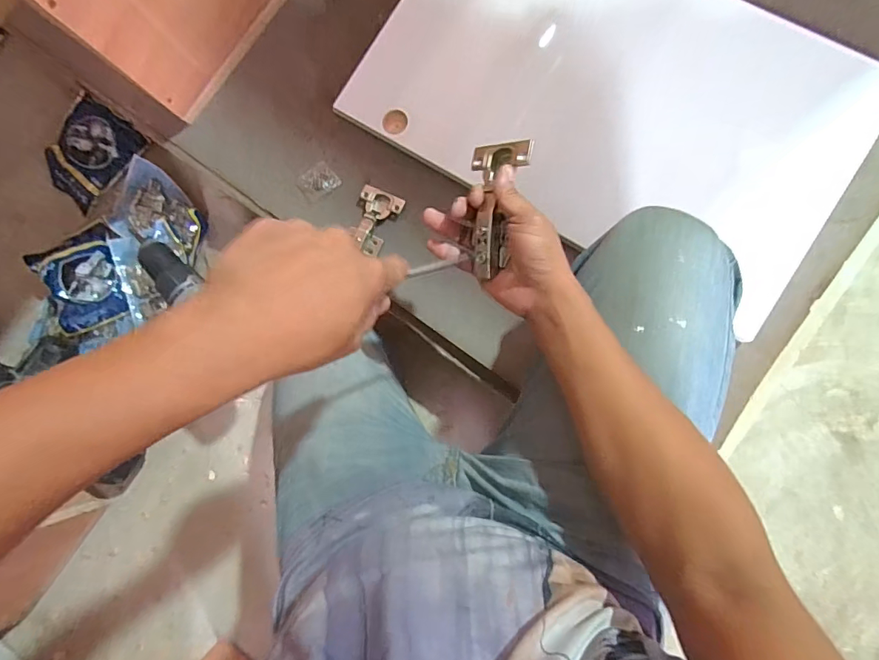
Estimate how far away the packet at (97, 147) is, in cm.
78.6
